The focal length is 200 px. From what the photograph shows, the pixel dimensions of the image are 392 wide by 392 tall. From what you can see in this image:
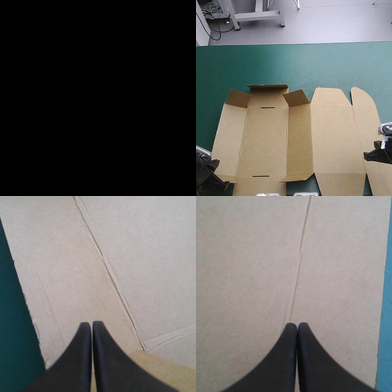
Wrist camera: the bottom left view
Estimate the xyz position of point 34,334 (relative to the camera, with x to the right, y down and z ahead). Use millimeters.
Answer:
(-70, 44, 222)

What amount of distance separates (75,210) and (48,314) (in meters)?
0.140

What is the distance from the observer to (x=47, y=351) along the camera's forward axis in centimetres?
19.8

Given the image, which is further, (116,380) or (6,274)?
(6,274)

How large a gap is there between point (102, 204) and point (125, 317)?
0.149 metres

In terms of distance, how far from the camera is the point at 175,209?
249 millimetres

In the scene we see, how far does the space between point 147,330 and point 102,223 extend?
0.458 ft

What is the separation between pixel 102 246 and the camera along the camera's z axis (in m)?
0.242

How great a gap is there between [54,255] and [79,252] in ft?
0.096

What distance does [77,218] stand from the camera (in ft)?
0.831

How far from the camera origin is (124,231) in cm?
24.5

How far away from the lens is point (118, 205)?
0.256 metres

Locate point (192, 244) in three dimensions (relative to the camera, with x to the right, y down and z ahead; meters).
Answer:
(0.108, -0.056, 0.235)

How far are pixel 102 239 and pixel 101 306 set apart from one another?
8.4 cm

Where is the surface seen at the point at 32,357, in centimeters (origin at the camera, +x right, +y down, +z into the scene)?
(-6.9, 6.6, 21.5)

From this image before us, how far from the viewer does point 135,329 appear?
0.704ft

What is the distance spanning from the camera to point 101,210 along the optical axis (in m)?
0.255

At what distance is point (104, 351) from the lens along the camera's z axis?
0.277 feet

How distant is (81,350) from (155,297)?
155mm
